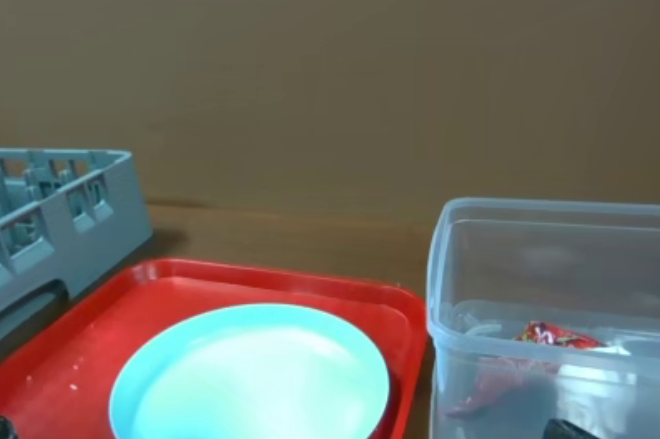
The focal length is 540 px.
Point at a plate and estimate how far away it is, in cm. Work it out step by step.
Position in the image: (251, 391)
Endpoints: (110, 403), (386, 403)
Apparent size = 386 − 110 = 276 px
Real size ≈ 18.0 cm
Depth = focal length × real size / apparent size = 540 × 18.0 / 276 = 35.2 cm
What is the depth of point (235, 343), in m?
0.423
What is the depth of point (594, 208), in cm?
37.1
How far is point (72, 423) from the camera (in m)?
0.363
